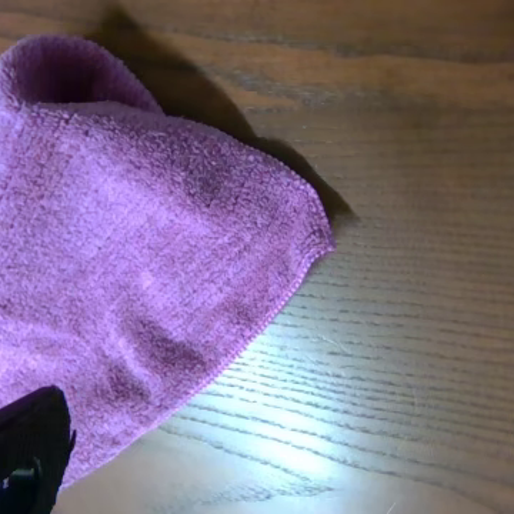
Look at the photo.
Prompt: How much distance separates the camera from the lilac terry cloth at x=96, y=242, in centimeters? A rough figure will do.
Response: 20 cm

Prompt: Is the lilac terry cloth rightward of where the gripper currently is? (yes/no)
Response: no

